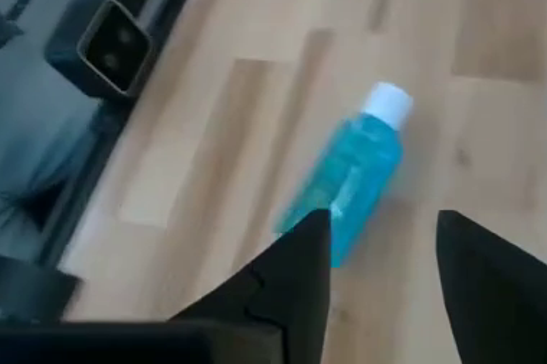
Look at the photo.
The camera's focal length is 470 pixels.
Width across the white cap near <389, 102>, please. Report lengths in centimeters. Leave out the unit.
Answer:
2.1
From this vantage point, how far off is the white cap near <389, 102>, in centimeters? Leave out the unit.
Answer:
22.8
